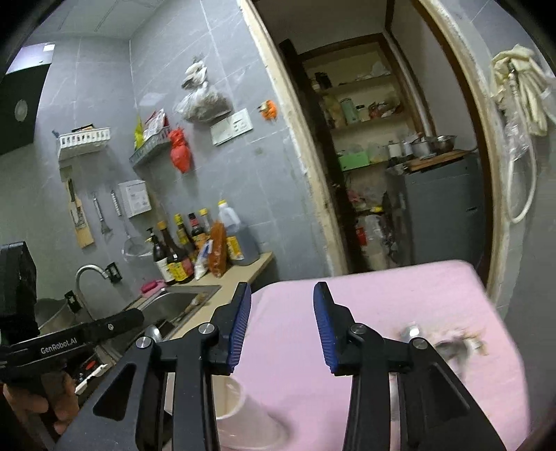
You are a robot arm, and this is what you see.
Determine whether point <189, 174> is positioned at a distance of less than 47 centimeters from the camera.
no
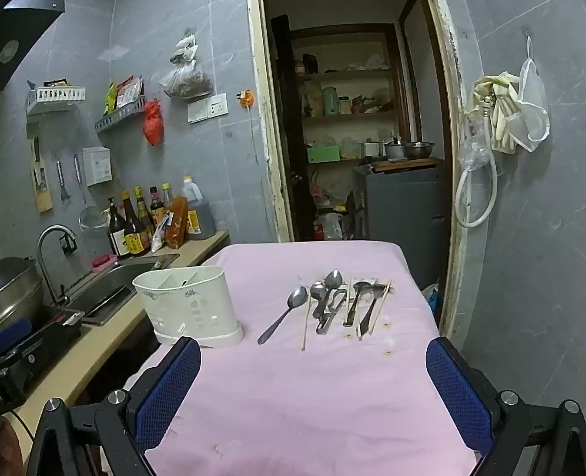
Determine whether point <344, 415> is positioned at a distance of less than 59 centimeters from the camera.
yes
